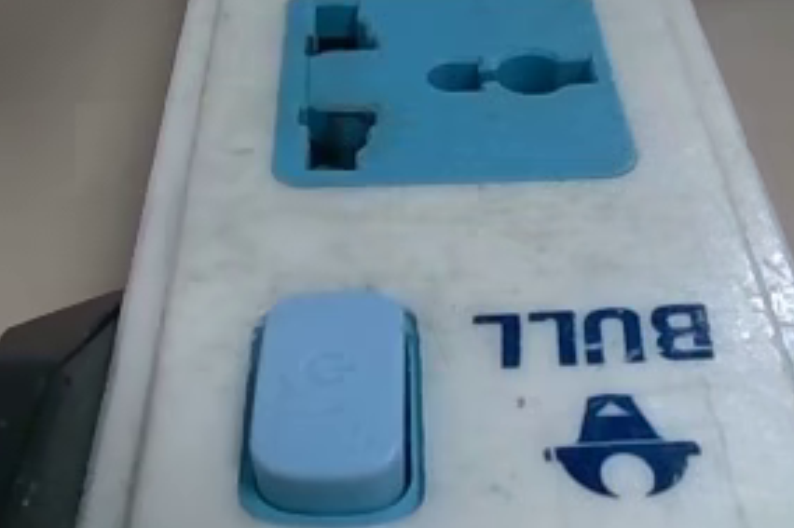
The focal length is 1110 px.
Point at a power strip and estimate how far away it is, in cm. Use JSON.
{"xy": [485, 523], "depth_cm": 7.2}
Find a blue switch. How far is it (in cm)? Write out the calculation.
Pixel: (334, 384)
Endpoints: (250, 407), (415, 407)
Apparent size = 415 - 250 = 165 px
Actual size ≈ 1.1 cm
Depth = focal length × actual size / apparent size = 1110 × 1.1 / 165 = 7.4 cm
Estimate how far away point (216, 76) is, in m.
0.11
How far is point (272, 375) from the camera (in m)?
0.08
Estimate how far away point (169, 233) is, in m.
0.10
